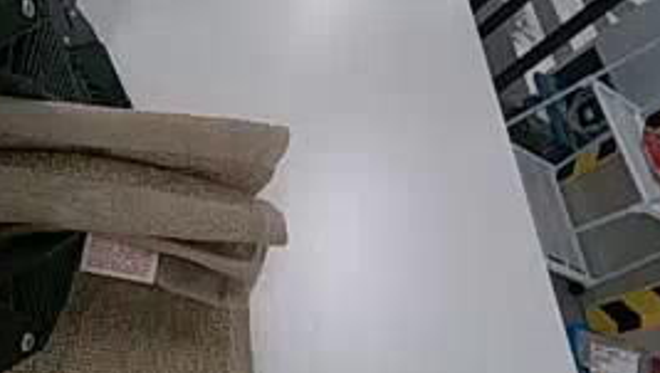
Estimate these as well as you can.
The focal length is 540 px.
(1) From where this photo was taken, how far away is the surface at (206, 45)?
(A) 31.7 inches
(B) 21.4 inches
(C) 14.5 inches
Solution: (C)
(2) How much distance lies between the surface at (206, 45) and the surface at (416, 337), point to point?
(A) 9.4 inches
(B) 1.1 inches
(C) 4.6 inches
(D) 2.2 inches
Solution: (A)
(3) What is the distance between the camera and the surface at (416, 337)?
(A) 27.5 inches
(B) 6.8 inches
(C) 13.7 inches
(D) 55.2 inches
Solution: (C)
(4) Give me the depth of the surface at (134, 77).
(A) 12.4 inches
(B) 6.4 inches
Solution: (A)
(5) please estimate depth for the surface at (638, 40)
(A) 90.5 inches
(B) 46.4 inches
(C) 23.8 inches
Solution: (A)
(6) How far from the camera would you say the surface at (374, 149) is?
(A) 16.6 inches
(B) 5.1 inches
(C) 2.8 inches
(D) 9.2 inches
Solution: (A)
(7) camera to the surface at (643, 364) distance pls
(A) 72.9 inches
(B) 117.4 inches
(C) 189.1 inches
Solution: (A)
